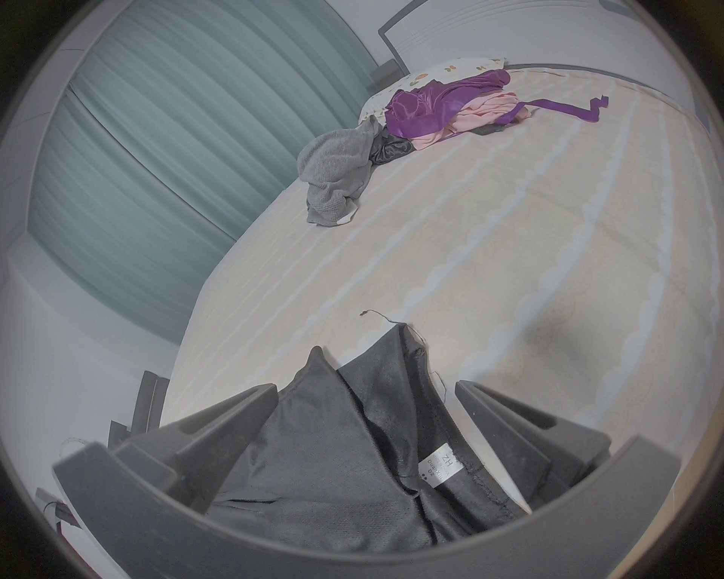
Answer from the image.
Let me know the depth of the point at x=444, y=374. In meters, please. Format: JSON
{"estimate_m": 0.124}
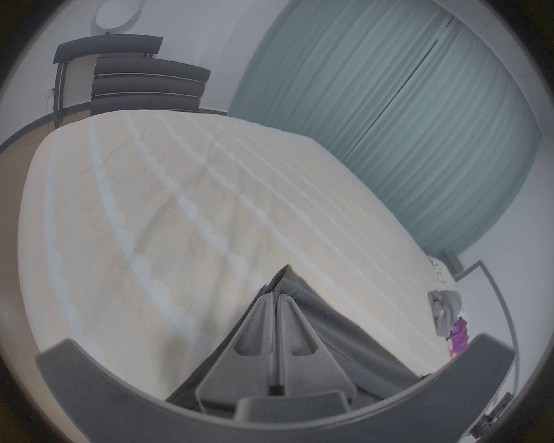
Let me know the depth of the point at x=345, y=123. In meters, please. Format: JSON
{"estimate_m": 1.191}
